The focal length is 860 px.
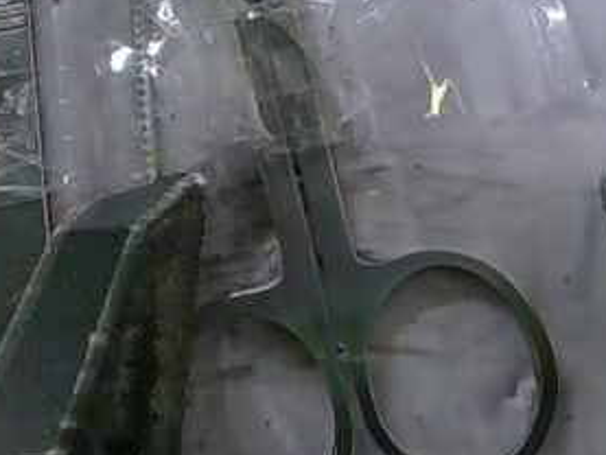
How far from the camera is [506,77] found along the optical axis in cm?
11.2

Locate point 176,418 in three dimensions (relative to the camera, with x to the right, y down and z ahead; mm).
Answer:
(-13, 19, 90)

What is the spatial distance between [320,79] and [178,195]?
2.6 cm

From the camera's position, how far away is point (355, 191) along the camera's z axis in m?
0.109

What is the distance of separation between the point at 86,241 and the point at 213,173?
33mm

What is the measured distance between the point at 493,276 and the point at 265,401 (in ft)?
0.101

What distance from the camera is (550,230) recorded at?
10.6 centimetres

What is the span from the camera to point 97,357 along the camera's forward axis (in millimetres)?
65

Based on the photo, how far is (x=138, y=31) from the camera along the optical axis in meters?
0.114

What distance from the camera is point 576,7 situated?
0.114 metres

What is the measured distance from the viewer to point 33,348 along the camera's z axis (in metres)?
0.066

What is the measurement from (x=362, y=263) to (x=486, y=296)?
0.61 inches

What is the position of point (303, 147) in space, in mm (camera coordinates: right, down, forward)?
(0, -10, 109)

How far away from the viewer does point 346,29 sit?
0.373ft

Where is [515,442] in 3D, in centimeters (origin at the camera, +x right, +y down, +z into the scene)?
(2.4, 2.4, 10.0)

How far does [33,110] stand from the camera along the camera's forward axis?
0.370 feet

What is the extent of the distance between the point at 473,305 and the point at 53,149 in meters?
0.056

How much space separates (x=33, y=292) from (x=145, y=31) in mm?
53
